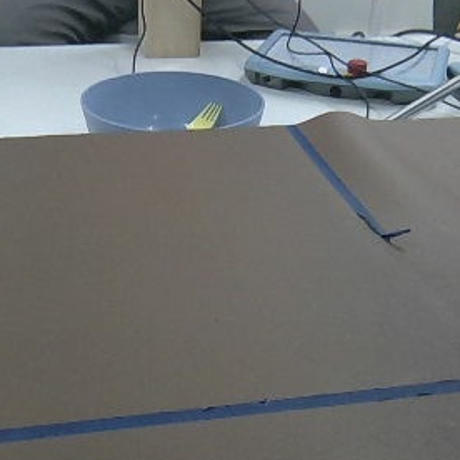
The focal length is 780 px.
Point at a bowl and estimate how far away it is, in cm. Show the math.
Pixel: (154, 99)
Edge pixels: (82, 101), (262, 101)
Apparent span = 262 - 82 = 180 px
Actual span ≈ 19.7 cm
Depth = focal length × actual span / apparent span = 780 × 19.7 / 180 = 85.4 cm
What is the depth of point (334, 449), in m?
0.386
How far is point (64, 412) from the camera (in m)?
0.403
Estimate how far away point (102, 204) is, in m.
0.607
